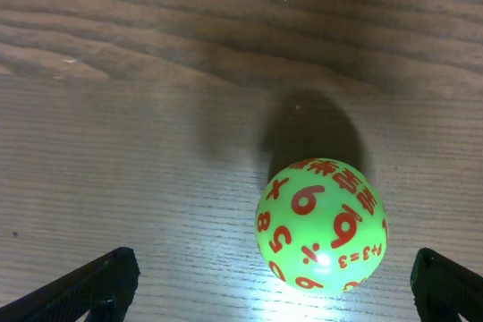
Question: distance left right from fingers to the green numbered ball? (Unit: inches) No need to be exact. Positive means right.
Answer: 1

